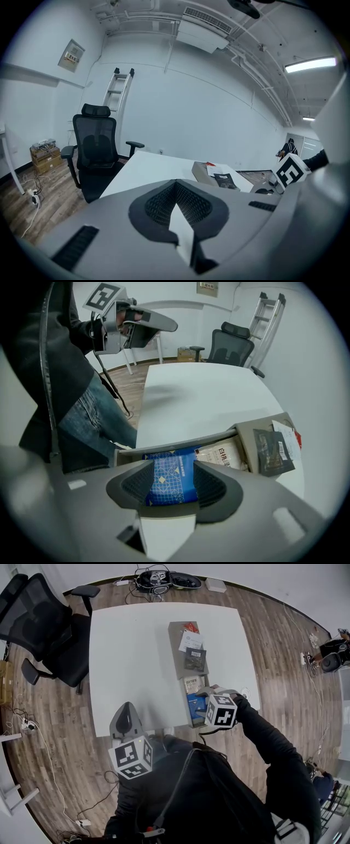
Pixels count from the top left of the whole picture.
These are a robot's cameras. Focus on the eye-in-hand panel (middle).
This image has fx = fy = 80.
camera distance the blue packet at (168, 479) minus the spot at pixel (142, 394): -123.1 cm
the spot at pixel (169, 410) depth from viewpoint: 21.3 cm
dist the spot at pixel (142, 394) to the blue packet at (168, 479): 144.5 cm
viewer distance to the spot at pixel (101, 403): 22.3 cm
